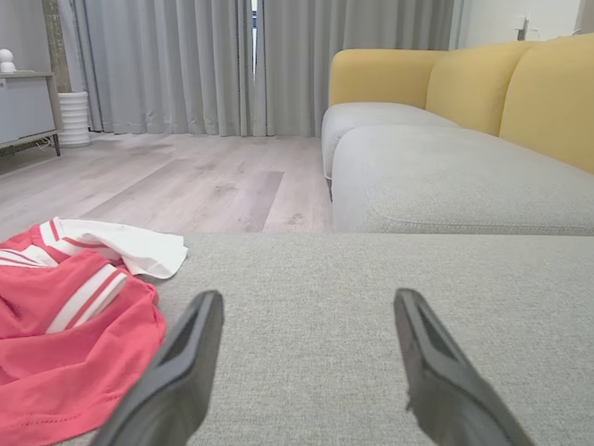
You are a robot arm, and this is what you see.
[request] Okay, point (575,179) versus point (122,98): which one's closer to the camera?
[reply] point (575,179)
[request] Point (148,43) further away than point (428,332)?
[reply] yep
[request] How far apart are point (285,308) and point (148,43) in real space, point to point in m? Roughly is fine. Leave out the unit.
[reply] 3.8
